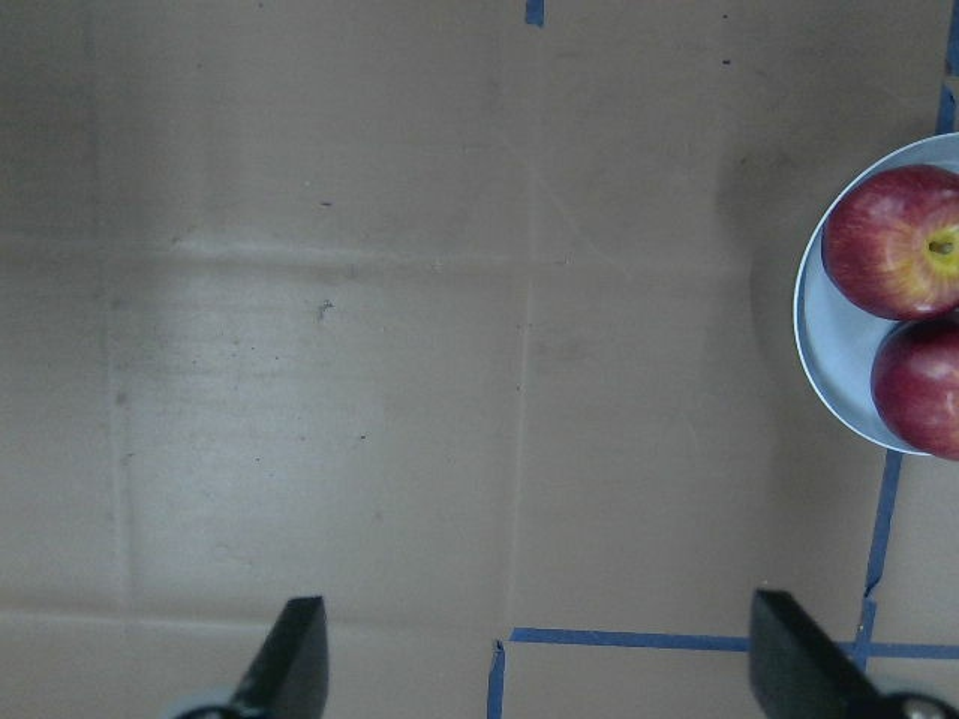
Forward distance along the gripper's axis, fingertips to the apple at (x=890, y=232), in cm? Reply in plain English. The along-axis distance from the fingertips to the apple at (x=890, y=232) works out to 18.6 cm.
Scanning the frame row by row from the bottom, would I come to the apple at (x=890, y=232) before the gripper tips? No.
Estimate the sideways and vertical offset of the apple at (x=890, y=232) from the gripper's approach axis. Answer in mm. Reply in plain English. The alignment correction needed for the apple at (x=890, y=232) in the gripper frame is 186 mm to the right and 103 mm up.
